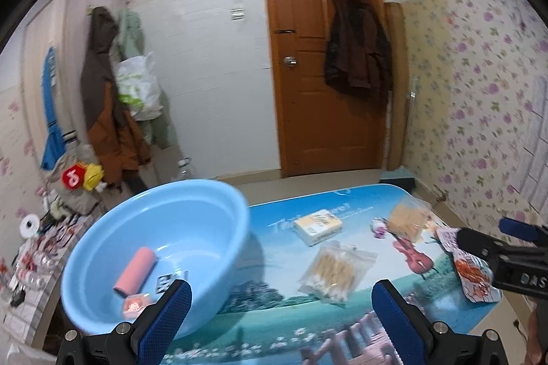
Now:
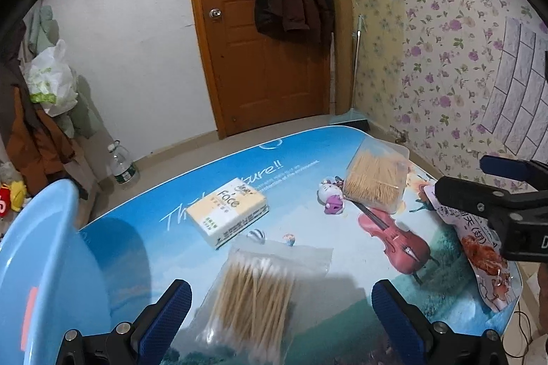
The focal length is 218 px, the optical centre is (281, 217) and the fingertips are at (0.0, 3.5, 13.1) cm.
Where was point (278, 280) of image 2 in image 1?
[348, 263]
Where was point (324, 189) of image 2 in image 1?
[375, 223]
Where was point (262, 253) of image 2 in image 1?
[340, 249]
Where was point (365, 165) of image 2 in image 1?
[401, 212]
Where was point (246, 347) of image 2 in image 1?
[331, 289]
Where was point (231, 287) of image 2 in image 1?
[323, 263]
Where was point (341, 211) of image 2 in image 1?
[383, 237]
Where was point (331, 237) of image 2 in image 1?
[376, 249]
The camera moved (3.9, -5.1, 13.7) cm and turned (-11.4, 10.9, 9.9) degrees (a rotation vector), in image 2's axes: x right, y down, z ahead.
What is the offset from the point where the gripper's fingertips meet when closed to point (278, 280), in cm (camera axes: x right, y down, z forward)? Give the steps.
Same point in image 1: (348, 263)
Lens distortion: small
Corrected for the turn = (348, 263) rotated by (11.4, -10.9, -9.9) degrees = (307, 210)
Shift in y = 210 - 280 = -70 px
Pixels from centre = 210 - 217 = -7 px
Depth = (focal length × move down - pixels from centre × move ahead) / shift = (218 × (-5.1) - (-7) × 13.7) / (-70) = (-1111.8 - (-95.9)) / (-70) = -1015.9 / (-70) = 14.5 cm
Right of the camera = (x - centre x) × depth / focal length = (278 - 281) × 14.5 / 218 = -0.2 cm
Down from the camera = (y - centre y) × depth / focal length = (280 - 217) × 14.5 / 218 = 4.2 cm
From the fingertips = (right, down, depth) - fingertips = (-0.2, 4.2, 14.5) - (0.0, 3.5, 13.1) = (-0.2, 0.7, 1.4) cm
Between the fingers? maybe
